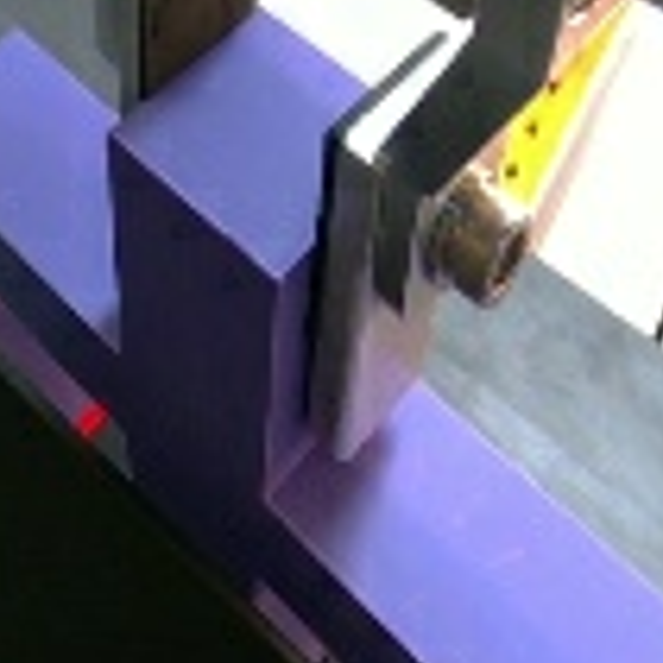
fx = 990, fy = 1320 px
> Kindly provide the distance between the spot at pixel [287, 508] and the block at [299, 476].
0.5 centimeters.
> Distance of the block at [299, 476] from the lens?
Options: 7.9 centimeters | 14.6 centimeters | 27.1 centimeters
14.6 centimeters
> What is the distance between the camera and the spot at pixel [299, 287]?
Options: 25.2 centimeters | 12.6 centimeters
12.6 centimeters
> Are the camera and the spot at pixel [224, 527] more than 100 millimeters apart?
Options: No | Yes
Yes
